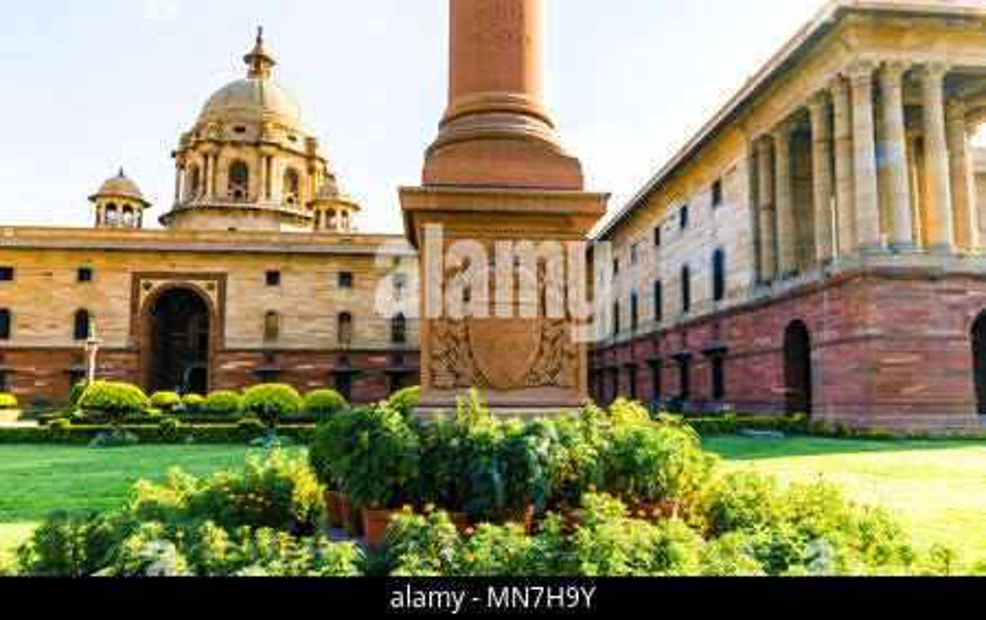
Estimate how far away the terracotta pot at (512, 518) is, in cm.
434.4
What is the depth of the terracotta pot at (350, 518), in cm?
481.4
